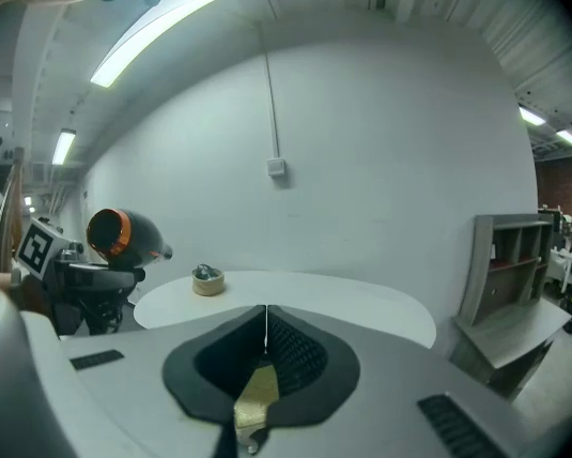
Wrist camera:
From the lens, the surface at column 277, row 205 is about 88 centimetres away.
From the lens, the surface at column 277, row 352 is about 8 centimetres away.
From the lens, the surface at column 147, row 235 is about 17 centimetres away.
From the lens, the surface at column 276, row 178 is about 86 centimetres away.
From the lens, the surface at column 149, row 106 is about 100 centimetres away.
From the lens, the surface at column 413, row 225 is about 73 centimetres away.
